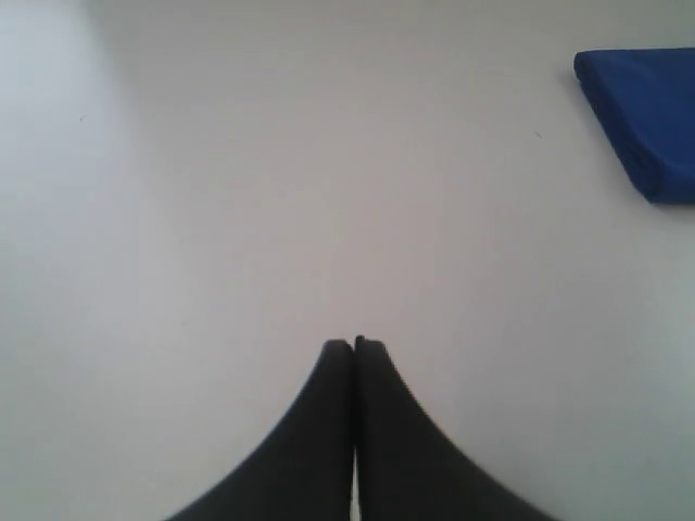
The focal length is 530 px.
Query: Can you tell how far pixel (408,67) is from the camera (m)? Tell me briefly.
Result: Depth: 0.487 metres.
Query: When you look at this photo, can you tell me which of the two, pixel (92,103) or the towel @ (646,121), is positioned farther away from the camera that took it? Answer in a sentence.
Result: Pixel (92,103) is further.
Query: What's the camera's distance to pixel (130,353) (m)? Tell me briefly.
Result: Roughly 0.270 metres.
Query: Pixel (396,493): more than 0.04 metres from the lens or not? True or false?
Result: True.
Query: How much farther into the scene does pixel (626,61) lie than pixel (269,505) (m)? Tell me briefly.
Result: 0.375 metres behind.
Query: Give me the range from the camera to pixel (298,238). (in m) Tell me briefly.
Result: Maybe 0.326 metres.
